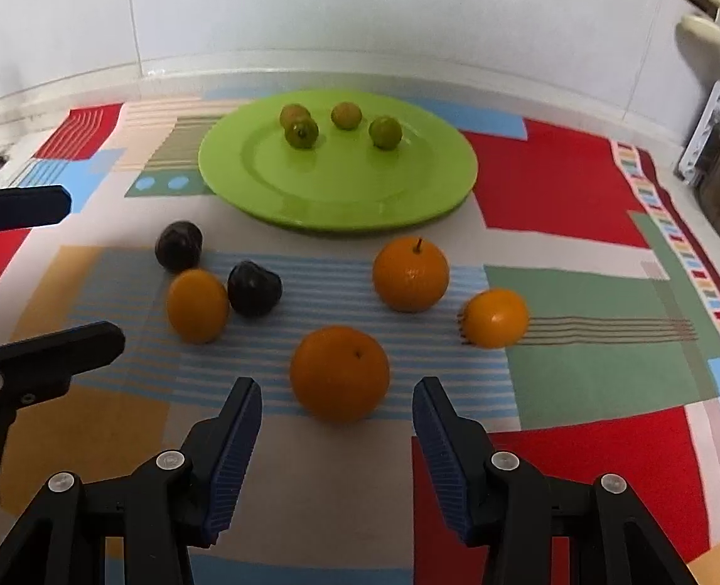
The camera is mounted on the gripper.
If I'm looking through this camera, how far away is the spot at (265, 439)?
around 15.6 cm
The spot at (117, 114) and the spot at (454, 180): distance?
around 35.9 cm
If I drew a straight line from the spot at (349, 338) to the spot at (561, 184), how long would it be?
around 28.0 cm
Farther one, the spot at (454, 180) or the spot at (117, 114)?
the spot at (117, 114)
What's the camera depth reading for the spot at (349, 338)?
around 15.5 cm
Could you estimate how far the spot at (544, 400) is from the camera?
around 17.8 cm
